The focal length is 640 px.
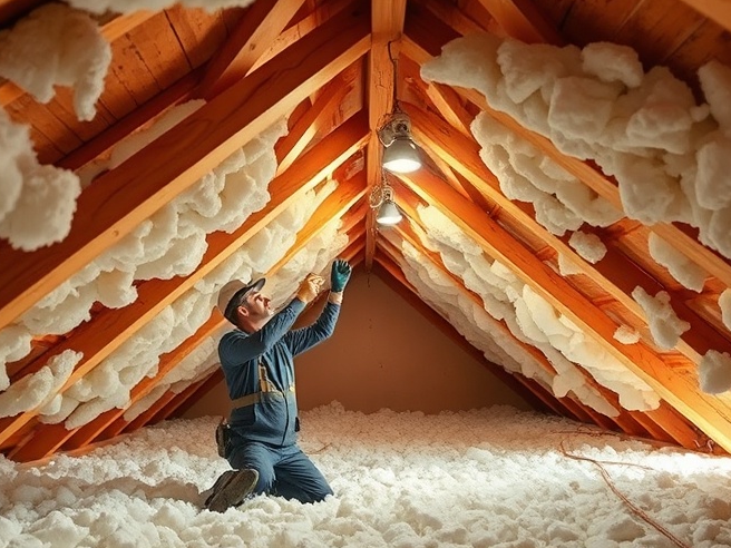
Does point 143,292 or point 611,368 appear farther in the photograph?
point 611,368

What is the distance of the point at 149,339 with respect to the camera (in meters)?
2.98

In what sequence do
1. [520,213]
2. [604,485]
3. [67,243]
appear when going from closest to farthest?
[67,243] < [520,213] < [604,485]

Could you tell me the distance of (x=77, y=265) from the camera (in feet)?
5.57

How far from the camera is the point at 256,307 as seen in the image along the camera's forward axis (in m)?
3.06

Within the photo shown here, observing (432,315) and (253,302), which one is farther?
(432,315)

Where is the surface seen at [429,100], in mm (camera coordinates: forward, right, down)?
(2645, 263, -713)

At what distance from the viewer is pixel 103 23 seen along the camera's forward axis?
129 centimetres

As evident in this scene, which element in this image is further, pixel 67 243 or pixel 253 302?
pixel 253 302

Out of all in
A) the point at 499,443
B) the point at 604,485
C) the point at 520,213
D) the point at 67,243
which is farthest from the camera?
the point at 499,443

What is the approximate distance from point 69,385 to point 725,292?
2693mm

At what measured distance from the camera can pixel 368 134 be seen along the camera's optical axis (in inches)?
111

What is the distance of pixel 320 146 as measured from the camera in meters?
2.82

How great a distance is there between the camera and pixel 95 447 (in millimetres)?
4196

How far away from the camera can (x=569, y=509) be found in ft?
8.57

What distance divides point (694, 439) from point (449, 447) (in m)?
1.48

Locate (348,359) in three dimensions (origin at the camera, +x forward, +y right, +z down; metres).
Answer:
(6.10, -0.16, 0.81)

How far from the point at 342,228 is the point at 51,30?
128 inches

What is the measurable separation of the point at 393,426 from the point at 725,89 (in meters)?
4.24

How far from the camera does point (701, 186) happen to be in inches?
55.5

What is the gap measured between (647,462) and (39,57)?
11.5ft

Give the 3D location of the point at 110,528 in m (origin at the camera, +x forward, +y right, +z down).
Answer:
(2.16, -0.86, 0.86)

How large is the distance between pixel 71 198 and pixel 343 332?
4.85m
